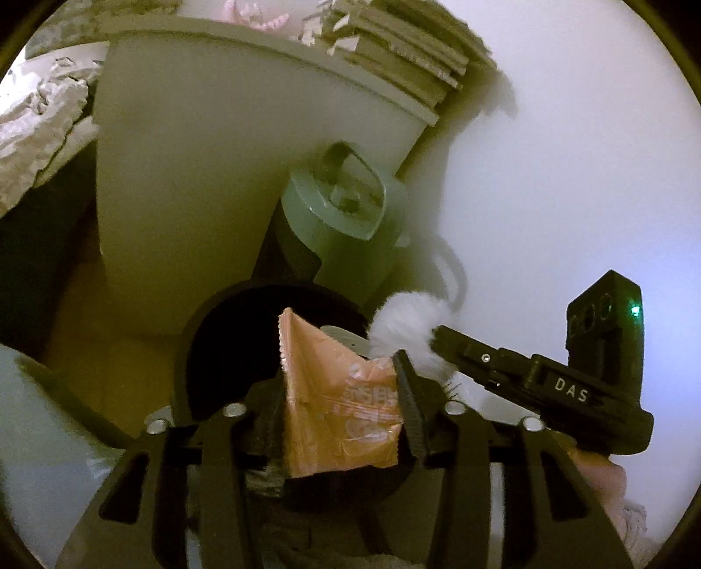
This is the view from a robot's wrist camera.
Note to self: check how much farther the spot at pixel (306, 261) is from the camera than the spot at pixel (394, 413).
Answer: 23.5 centimeters.
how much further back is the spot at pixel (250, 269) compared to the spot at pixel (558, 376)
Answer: 46.1 centimeters.
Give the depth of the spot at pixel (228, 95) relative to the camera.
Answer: 28.3 centimeters.
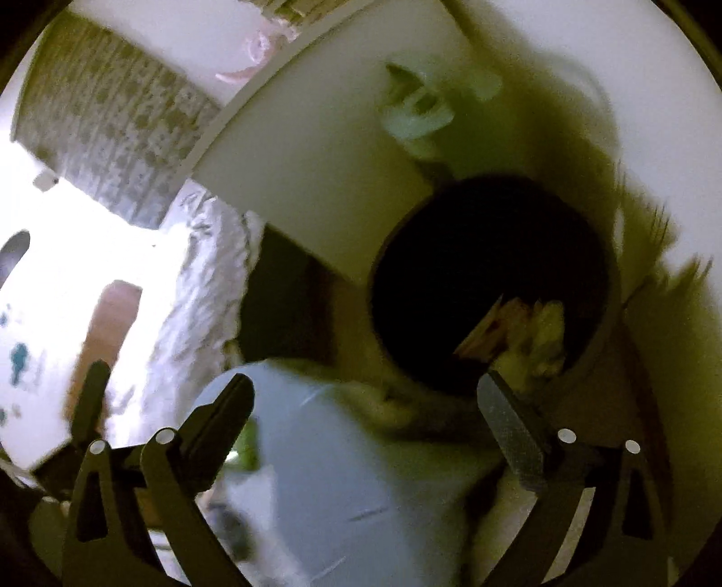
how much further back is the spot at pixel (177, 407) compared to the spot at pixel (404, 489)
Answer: 40.5 centimeters.
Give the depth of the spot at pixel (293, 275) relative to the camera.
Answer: 100.8 centimeters.
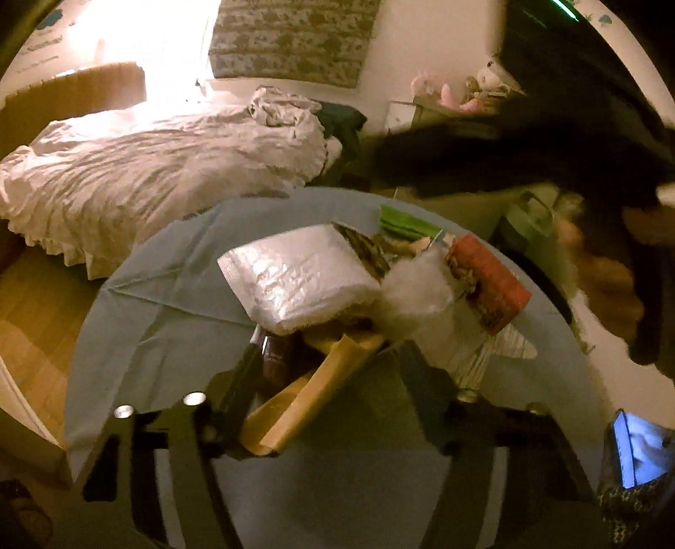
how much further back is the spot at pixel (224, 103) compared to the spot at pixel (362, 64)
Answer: 28.7 centimeters.
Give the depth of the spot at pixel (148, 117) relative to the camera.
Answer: 123.0 centimeters.
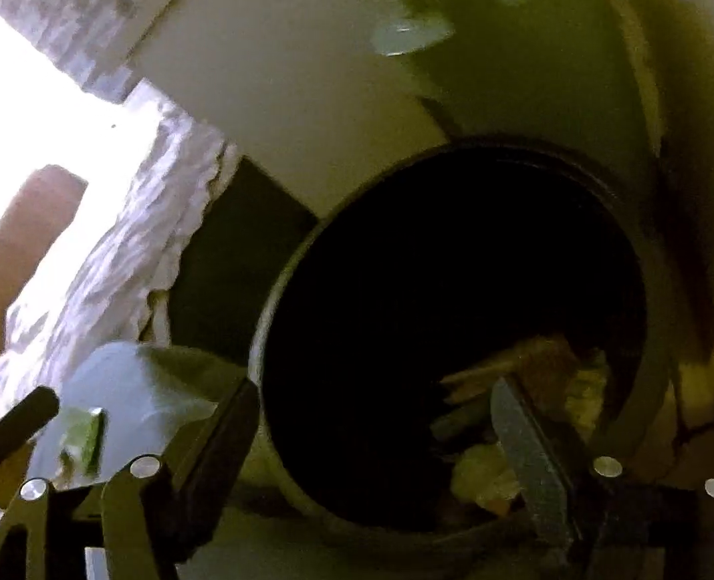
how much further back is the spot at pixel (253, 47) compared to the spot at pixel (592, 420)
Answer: 10.7 centimeters.
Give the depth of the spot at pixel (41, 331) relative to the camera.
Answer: 155.7 centimeters.
